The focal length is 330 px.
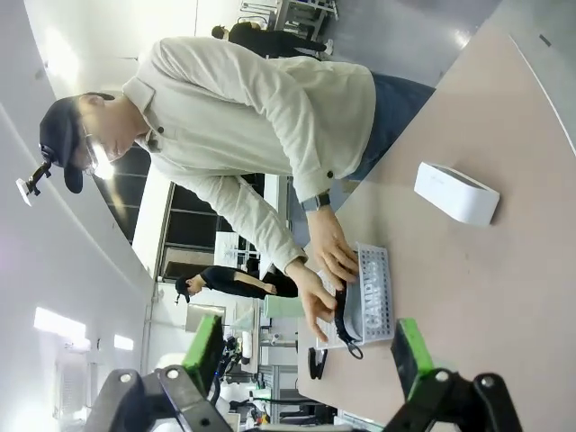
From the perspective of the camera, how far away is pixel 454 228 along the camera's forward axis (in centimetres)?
51.7

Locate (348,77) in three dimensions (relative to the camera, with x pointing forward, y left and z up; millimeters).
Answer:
(794, -173, 391)

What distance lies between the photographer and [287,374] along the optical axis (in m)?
3.848

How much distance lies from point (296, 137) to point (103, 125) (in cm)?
46.8

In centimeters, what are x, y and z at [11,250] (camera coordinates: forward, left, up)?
(216.4, 238.1, -21.3)

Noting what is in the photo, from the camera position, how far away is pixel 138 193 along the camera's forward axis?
5627mm

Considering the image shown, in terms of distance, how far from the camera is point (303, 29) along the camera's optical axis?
382.2 cm

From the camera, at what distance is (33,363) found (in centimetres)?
239.3

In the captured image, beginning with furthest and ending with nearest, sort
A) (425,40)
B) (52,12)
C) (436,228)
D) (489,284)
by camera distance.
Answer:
1. (52,12)
2. (425,40)
3. (436,228)
4. (489,284)

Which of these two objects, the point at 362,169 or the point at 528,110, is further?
the point at 362,169

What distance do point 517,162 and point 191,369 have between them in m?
0.454

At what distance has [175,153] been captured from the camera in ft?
2.697

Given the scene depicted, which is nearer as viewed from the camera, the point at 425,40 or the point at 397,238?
the point at 397,238

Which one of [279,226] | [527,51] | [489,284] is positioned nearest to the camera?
[527,51]

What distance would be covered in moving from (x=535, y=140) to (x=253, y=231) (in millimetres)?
738

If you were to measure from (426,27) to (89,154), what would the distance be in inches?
89.12

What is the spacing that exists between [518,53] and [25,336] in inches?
144.21

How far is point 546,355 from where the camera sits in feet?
0.933

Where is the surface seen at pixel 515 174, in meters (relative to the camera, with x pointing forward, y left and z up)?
(0.366, -0.316, 0.071)

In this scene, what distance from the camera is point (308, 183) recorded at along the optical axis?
2.341 feet

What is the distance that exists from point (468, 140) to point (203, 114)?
58.6 cm

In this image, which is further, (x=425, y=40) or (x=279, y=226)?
(x=425, y=40)

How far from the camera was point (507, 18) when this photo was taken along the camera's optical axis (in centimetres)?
32.2
